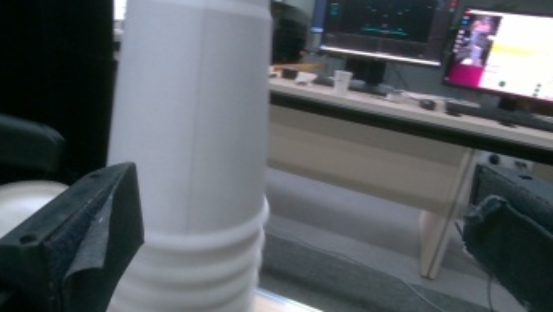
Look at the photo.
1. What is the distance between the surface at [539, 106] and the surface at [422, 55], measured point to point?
Best guess: 57 centimetres.
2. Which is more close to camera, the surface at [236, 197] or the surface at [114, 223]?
The surface at [114, 223], it seems.
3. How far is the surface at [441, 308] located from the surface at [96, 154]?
158 centimetres
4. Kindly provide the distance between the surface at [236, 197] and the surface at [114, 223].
Roughly 9 centimetres in a straight line.
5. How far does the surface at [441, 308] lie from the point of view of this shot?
Around 146 centimetres.
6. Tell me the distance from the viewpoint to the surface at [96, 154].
146 centimetres, roughly.
